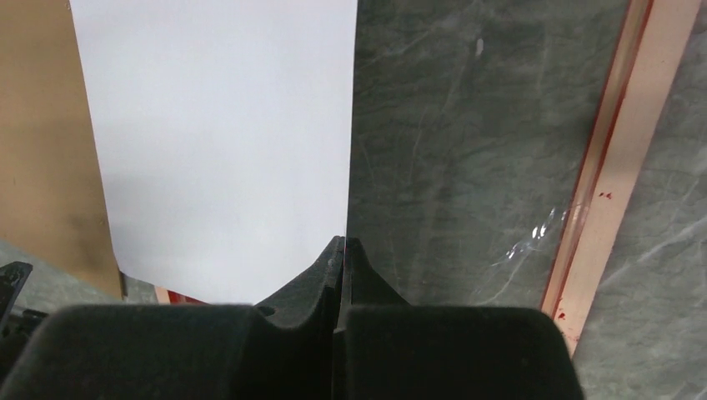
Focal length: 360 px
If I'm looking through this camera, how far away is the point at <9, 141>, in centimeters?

35.4 cm

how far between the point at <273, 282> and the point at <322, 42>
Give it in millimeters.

190 mm

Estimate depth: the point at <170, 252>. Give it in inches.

13.1 in

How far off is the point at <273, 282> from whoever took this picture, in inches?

11.7 in

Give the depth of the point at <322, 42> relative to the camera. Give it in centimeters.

21.0 cm

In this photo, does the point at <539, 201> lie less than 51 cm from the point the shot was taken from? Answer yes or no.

Yes

